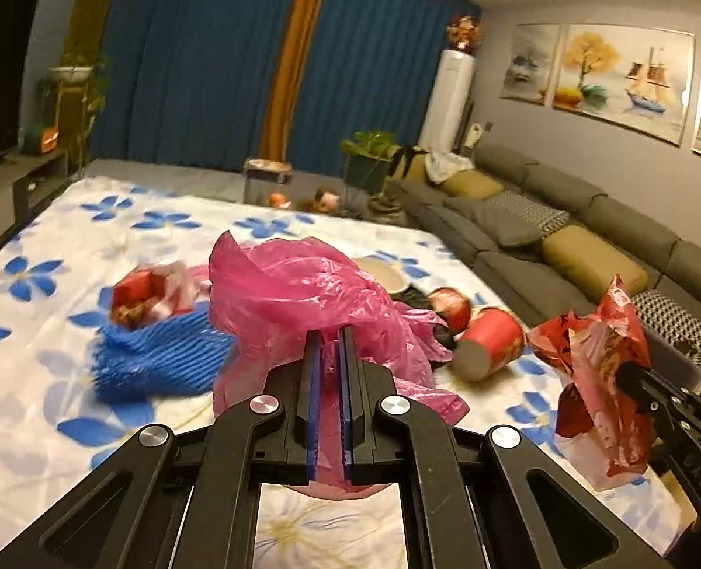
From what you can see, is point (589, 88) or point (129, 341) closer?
point (129, 341)

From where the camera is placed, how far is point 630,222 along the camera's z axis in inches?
61.14

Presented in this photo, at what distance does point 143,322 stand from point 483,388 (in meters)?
0.348

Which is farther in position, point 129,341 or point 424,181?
point 424,181

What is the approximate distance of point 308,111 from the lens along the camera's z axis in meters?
3.037

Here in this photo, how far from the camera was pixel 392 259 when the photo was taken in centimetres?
61.6

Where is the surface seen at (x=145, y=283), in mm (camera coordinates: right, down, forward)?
(-178, 3, 275)

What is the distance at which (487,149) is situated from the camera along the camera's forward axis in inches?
110.01

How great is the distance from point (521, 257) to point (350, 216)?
1095mm

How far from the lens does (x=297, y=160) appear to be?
10.687 ft

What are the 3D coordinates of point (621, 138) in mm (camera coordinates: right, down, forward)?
(1819, -896, 1697)

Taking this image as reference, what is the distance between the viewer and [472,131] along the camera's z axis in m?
3.147

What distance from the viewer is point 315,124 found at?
312.2cm

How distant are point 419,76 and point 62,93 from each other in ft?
10.366

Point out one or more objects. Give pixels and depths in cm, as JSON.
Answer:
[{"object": "pink plastic bag", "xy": [299, 286], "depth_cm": 12.6}]

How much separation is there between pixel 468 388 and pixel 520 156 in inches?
105.34

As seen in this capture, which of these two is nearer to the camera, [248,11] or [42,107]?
[42,107]

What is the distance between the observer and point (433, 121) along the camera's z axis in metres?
3.156
